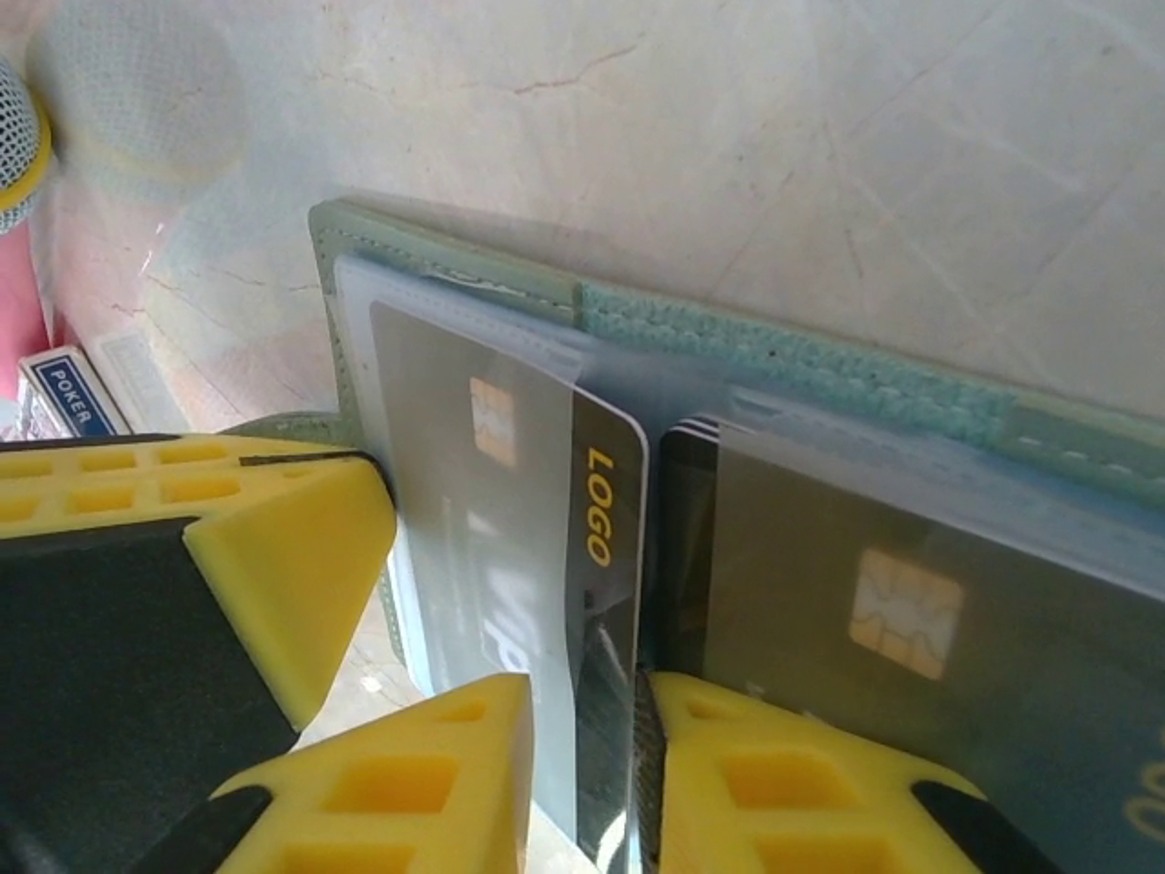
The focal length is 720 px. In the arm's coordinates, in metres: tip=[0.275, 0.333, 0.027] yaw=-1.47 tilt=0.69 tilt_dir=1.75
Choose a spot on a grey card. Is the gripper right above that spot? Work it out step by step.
Grey card: at (499, 547)
Where the gripper would land: (604, 690)
Offset right in the picture ≈ -0.022 m
Offset up in the picture ≈ 0.011 m
Picture right, in the arm's axes = (cos(yaw), sin(yaw)) = (cos(-1.47), sin(-1.47)) = (0.101, -0.995)
Picture up, in the arm's axes = (-sin(yaw), cos(yaw)) = (0.995, 0.101)
Move = offset right * picture right + offset up * picture up = -0.022 * (0.101, -0.995) + 0.011 * (0.995, 0.101) = (0.009, 0.023) m
Target = tip + move = (0.275, 0.333) + (0.009, 0.023) = (0.284, 0.356) m
Distance to move = sqrt(0.009^2 + 0.023^2) = 0.025 m
Lined up (within 0.02 m)? 0.025 >= 0.02, so no
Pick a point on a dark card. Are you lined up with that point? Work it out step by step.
Dark card: at (874, 638)
Where the gripper would land: (604, 690)
Offset right in the picture ≈ 0.030 m
Offset up in the picture ≈ 0.025 m
Picture right, in the arm's axes = (cos(yaw), sin(yaw)) = (cos(-1.47), sin(-1.47)) = (0.101, -0.995)
Picture up, in the arm's axes = (-sin(yaw), cos(yaw)) = (0.995, 0.101)
Move = offset right * picture right + offset up * picture up = 0.030 * (0.101, -0.995) + 0.025 * (0.995, 0.101) = (0.028, -0.027) m
Target = tip + move = (0.275, 0.333) + (0.028, -0.027) = (0.303, 0.306) m
Distance to move = sqrt(0.028^2 + (-0.027)^2) = 0.039 m
Lined up (within 0.02 m)? 0.039 >= 0.02, so no
